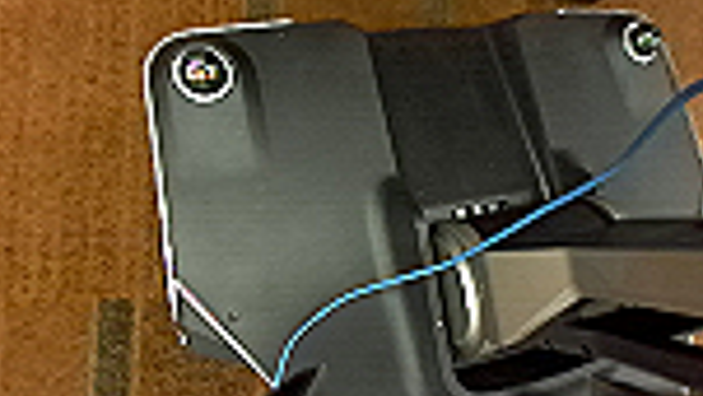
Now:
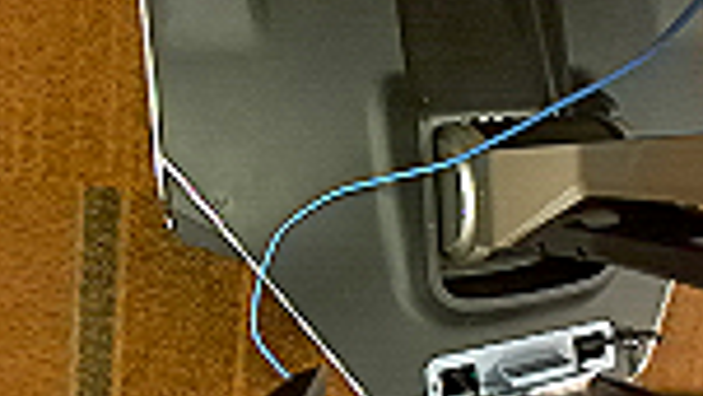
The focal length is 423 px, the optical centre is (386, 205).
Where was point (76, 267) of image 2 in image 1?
[90, 384]
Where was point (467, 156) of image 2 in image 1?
[463, 258]
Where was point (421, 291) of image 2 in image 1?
[436, 389]
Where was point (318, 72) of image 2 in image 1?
[317, 184]
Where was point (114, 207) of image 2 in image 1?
[127, 318]
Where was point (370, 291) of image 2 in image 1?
[384, 394]
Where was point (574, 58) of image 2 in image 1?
[555, 141]
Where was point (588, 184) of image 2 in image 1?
[580, 287]
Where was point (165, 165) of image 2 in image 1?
[178, 288]
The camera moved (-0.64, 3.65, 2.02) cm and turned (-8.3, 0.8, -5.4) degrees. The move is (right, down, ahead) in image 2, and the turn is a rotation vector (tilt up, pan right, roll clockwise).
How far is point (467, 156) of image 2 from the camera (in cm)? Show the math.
Same point in image 1: (463, 258)
Lens distortion: small
With the camera's turn undone = (463, 258) rotated by (8.3, -0.8, 5.4) degrees = (454, 203)
Disparity in y = 203 − 156 = 47 px
Pixels from centre = 203 − 205 = -2 px
Depth = (focal length × move down − pixels from centre × move ahead) ÷ disparity = (423 × 3.65 − (-2) × 2.02) ÷ 47 = (1543.95 − (-4.04)) ÷ 47 = 1547.99 ÷ 47 = 32.9 cm
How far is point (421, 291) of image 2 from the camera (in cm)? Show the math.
Same point in image 1: (436, 389)
Lens distortion: small
With the camera's turn undone = (436, 389) rotated by (8.3, -0.8, 5.4) degrees = (414, 323)
Disparity in y = 323 − 291 = 32 px
Pixels from centre = 323 − 205 = 118 px
Depth = (focal length × move down − pixels from centre × move ahead) ÷ disparity = (423 × 3.65 − 118 × 2.02) ÷ 32 = (1543.95 − 238.36) ÷ 32 = 1305.59 ÷ 32 = 40.8 cm
